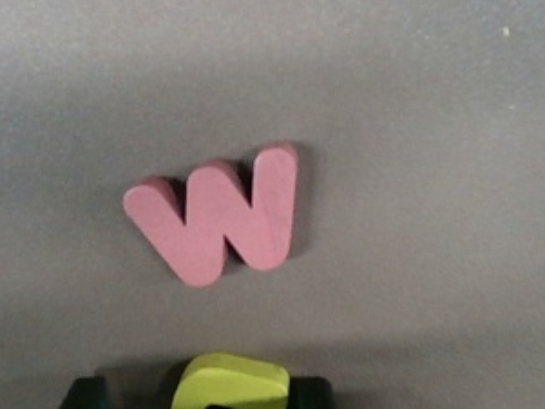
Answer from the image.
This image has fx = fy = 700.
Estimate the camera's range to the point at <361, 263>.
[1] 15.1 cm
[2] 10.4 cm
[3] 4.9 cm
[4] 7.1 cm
1
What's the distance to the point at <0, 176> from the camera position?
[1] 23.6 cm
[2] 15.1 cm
2
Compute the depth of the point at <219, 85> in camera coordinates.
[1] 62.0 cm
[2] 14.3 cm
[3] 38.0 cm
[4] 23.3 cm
2
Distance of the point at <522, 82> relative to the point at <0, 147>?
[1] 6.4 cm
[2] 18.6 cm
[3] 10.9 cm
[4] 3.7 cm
3
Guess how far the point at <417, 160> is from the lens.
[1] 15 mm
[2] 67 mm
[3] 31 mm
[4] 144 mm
4
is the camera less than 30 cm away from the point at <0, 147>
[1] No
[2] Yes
2
